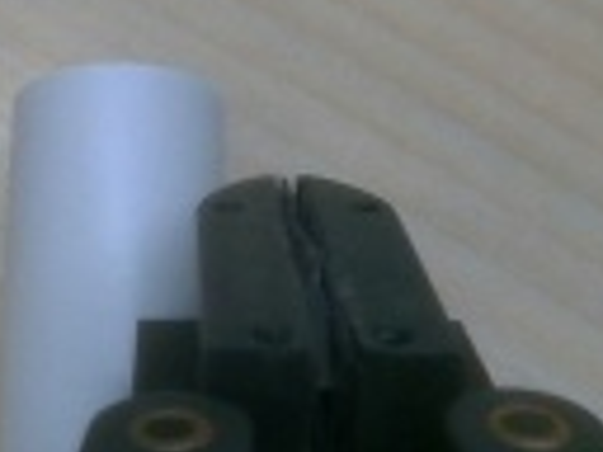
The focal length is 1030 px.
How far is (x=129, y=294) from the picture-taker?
0.309 feet

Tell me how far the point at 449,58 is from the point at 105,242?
0.217 ft

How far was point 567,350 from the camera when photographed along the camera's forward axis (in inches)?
5.60

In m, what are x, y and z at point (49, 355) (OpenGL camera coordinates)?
(-0.023, -0.012, -0.090)

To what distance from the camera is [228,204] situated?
10.2 cm

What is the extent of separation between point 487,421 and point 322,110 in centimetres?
7.8

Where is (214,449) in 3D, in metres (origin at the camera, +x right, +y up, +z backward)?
(-0.006, -0.015, -0.069)

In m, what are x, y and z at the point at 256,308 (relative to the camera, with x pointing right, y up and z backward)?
(-0.004, -0.006, -0.080)

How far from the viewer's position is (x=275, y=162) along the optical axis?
14.1 centimetres

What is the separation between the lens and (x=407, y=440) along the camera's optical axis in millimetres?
77

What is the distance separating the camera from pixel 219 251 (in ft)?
0.287

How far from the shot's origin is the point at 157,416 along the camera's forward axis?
0.235ft

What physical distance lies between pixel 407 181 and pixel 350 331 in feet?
0.222

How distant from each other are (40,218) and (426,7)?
0.069 metres

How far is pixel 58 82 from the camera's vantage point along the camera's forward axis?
11.5 centimetres

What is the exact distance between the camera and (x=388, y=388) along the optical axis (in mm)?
76
